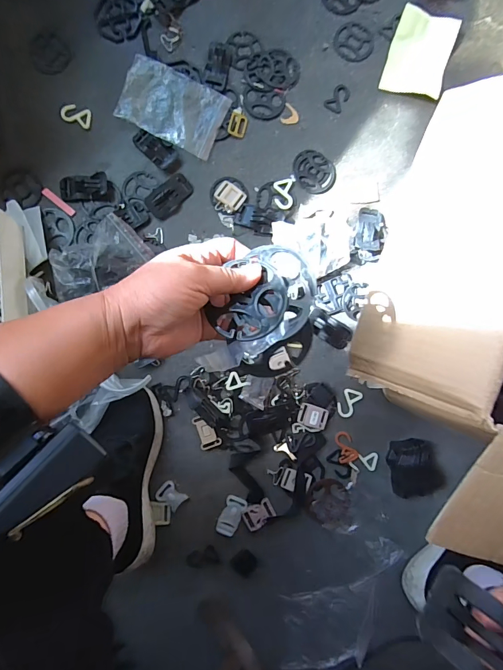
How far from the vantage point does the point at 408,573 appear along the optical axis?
543mm

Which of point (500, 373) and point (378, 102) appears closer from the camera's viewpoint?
point (500, 373)

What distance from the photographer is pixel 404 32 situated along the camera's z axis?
1.887ft

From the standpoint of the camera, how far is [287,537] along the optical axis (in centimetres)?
54.9

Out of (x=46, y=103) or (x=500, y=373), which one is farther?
(x=46, y=103)

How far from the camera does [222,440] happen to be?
0.547 meters

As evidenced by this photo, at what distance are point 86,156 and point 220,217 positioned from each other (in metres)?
0.218

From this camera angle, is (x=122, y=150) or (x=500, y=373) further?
(x=122, y=150)

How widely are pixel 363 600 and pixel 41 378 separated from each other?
57.1 centimetres

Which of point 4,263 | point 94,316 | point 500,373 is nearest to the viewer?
point 94,316

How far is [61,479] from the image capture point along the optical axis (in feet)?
0.694

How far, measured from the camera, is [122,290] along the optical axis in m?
0.242

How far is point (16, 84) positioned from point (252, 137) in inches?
13.77

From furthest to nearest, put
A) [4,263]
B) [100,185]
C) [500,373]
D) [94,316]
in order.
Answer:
[100,185], [4,263], [500,373], [94,316]

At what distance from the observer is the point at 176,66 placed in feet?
1.818

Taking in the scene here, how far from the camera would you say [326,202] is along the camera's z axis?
1.861 feet

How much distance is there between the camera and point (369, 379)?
1.319ft

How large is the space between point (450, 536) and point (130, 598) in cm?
44.5

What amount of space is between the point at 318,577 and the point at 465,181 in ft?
1.813

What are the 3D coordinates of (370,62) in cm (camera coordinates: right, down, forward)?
(18.3, -42.0, 57.7)

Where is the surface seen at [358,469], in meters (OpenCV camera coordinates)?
(0.159, 0.200, 0.555)

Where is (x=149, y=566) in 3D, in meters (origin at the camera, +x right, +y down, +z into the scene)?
(-0.148, 0.335, 0.542)

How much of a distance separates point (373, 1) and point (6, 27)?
21.71 inches
